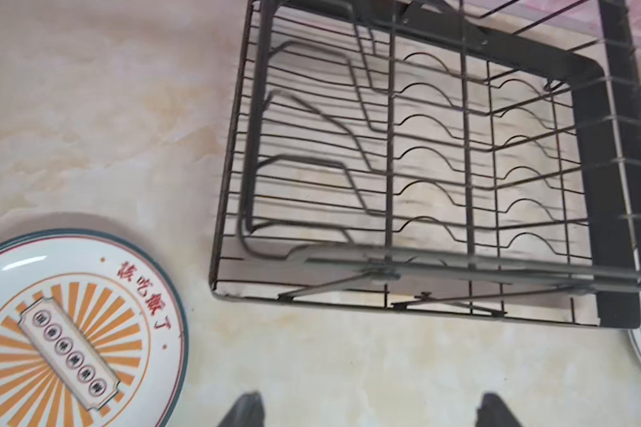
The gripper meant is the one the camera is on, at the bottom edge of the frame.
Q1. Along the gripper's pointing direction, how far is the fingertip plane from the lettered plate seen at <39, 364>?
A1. ~15.7 centimetres.

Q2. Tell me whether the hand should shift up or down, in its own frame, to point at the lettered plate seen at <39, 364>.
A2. Down.

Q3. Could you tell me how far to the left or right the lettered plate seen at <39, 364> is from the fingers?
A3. 23.8 centimetres to the left.

